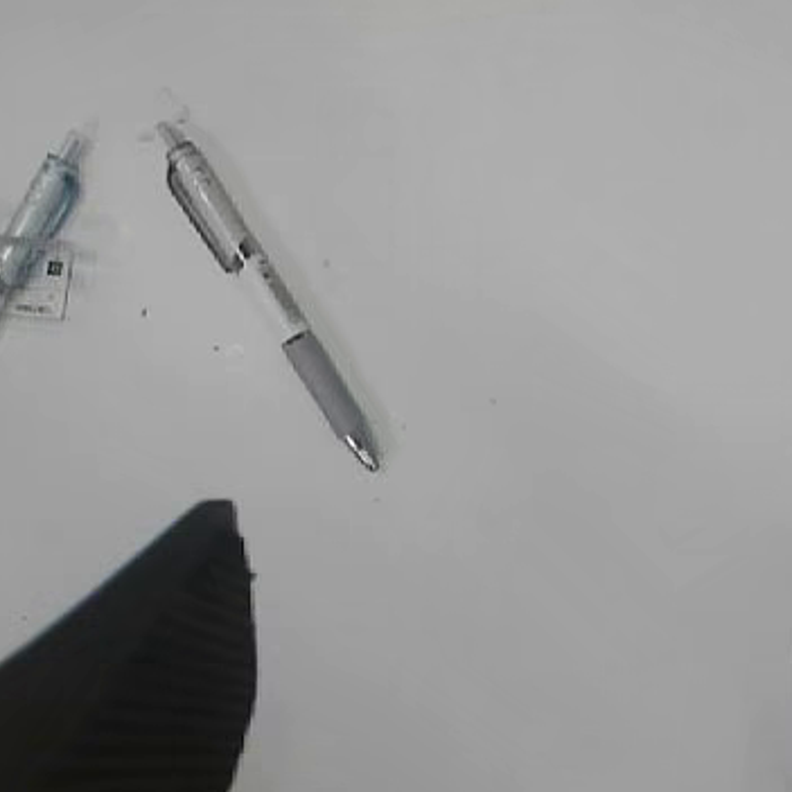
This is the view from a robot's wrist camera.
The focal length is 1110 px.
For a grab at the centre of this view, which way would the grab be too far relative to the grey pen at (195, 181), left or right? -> right
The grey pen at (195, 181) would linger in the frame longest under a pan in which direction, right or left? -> left
